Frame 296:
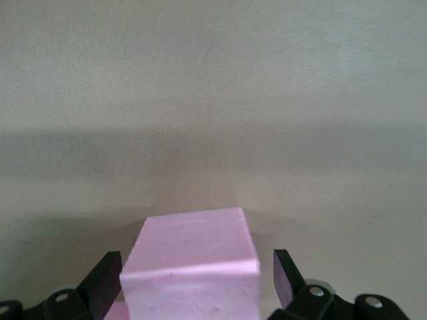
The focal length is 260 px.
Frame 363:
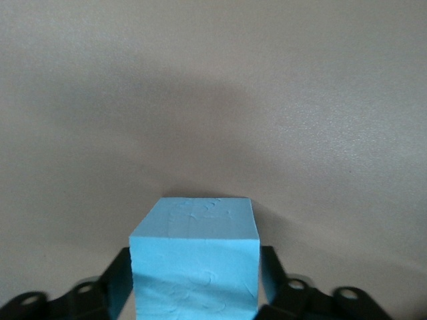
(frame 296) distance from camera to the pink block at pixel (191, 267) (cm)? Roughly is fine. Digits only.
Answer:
12
